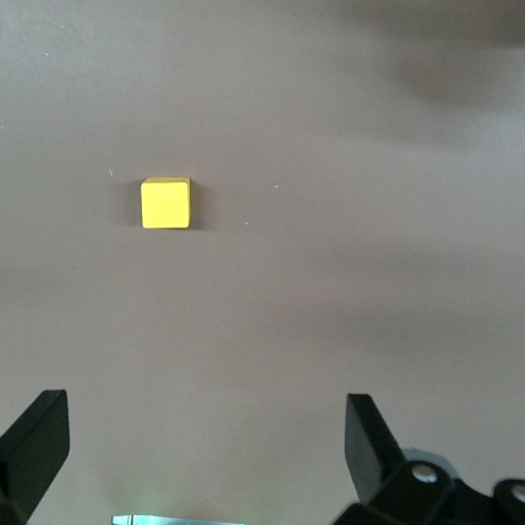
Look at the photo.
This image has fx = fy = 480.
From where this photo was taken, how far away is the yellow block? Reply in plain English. From the viewpoint of this photo, the yellow block is 50.2 centimetres away.
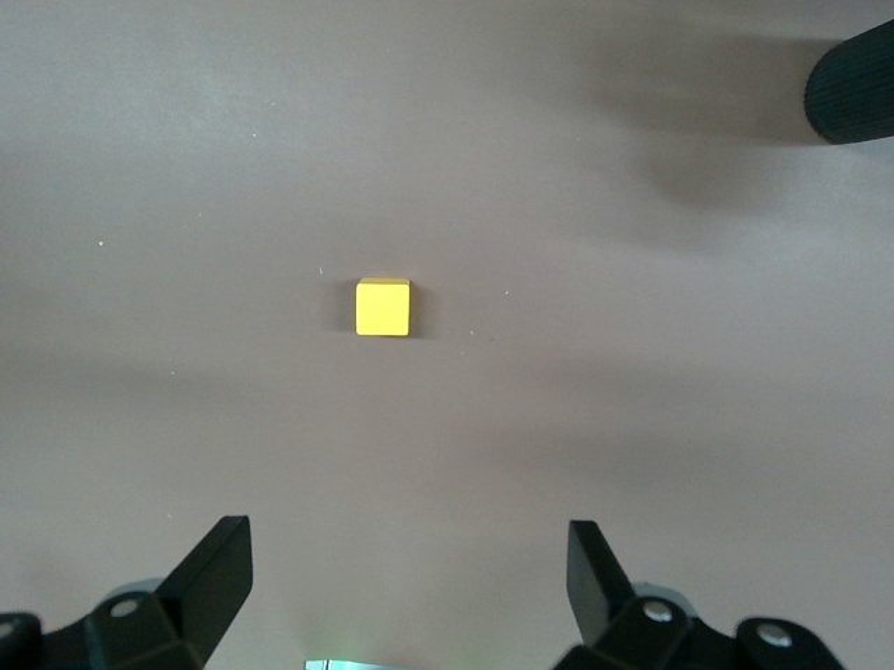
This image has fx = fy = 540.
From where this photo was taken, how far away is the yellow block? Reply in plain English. From the viewpoint of this photo, the yellow block is 50.8 centimetres away.
